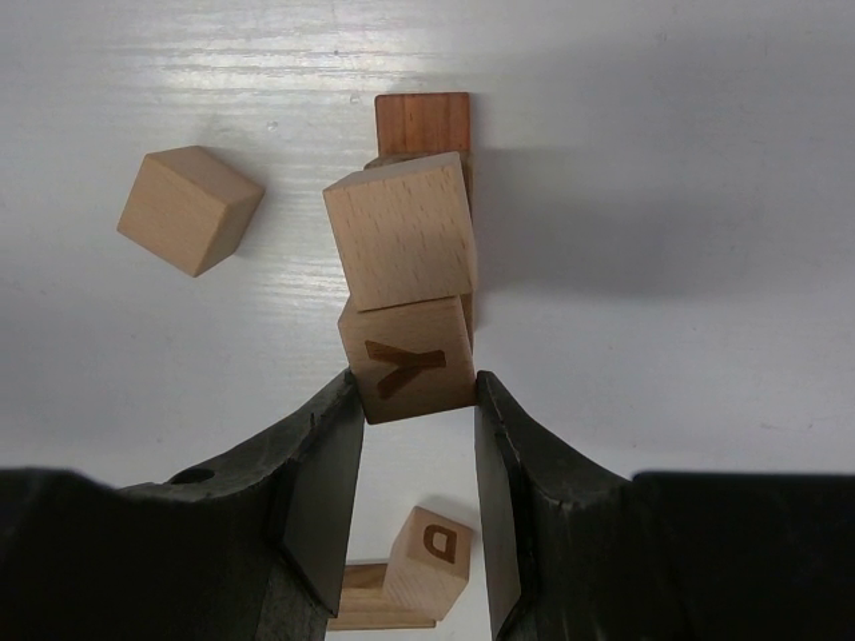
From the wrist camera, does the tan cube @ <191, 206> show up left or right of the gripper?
left

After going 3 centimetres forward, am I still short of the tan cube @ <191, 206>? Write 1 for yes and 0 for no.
1

